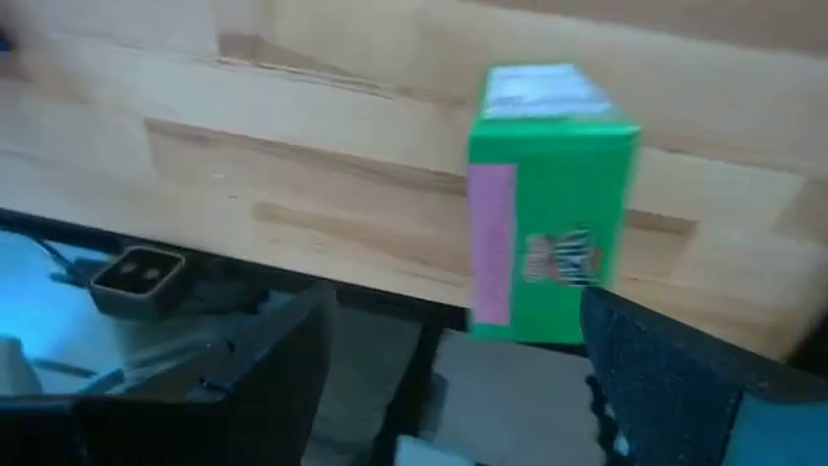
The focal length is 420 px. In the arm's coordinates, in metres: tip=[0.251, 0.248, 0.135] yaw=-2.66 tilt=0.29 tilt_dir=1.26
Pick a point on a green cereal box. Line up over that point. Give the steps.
Green cereal box: pixel (550, 207)
Spot straight below the gripper: (469, 267)
Gap right in the image ≈ 0.019 m
Gap up in the image ≈ 0.022 m
Image right, in the arm's axes = (cos(yaw), sin(yaw)) = (cos(-2.66), sin(-2.66)) = (-0.886, -0.463)
Image up, in the arm's axes = (-sin(yaw), cos(yaw)) = (0.463, -0.886)
Move = gap right × image right + gap up × image up = 0.019 × (-0.886, -0.463) + 0.022 × (0.463, -0.886) = (-0.007, -0.028) m
Target = tip + move = (0.251, 0.248) + (-0.007, -0.028) = (0.244, 0.220) m
Length of the move = √((-0.007)² + (-0.028)²) = 0.029 m
Already lined up (within 0.02 m)? 0.029 ≥ 0.02, so no
